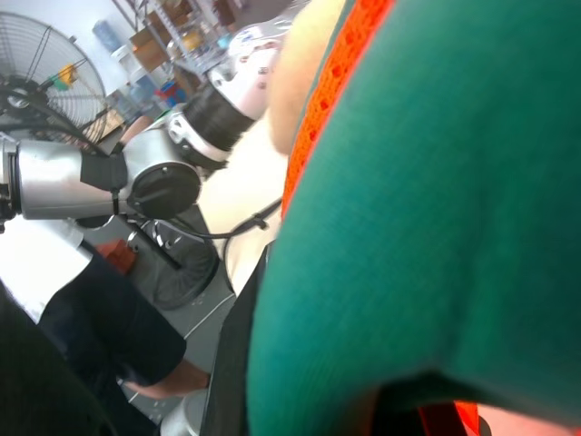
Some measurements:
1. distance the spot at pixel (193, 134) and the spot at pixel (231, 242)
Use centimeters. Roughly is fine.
17 cm.
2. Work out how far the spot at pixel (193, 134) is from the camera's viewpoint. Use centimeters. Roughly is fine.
32 cm.
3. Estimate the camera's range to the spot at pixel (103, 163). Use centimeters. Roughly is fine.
32 cm.
